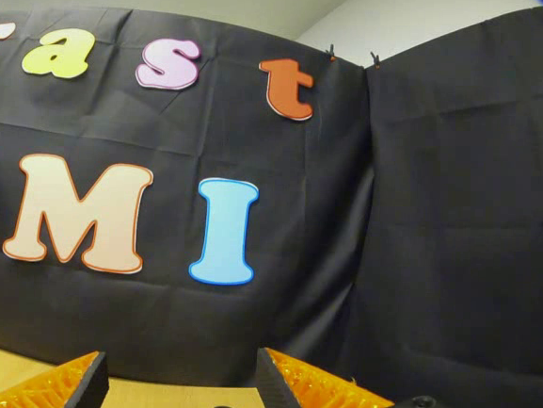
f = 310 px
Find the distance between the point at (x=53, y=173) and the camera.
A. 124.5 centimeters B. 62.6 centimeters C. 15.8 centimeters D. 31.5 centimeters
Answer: B. 62.6 centimeters
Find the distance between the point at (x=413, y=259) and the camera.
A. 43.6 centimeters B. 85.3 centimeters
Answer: B. 85.3 centimeters
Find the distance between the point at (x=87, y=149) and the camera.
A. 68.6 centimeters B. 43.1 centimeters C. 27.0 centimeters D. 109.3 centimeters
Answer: A. 68.6 centimeters
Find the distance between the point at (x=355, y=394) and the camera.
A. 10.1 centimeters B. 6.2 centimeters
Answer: A. 10.1 centimeters
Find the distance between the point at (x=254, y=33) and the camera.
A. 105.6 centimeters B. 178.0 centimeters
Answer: A. 105.6 centimeters
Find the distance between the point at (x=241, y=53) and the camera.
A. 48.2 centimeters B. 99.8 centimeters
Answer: B. 99.8 centimeters
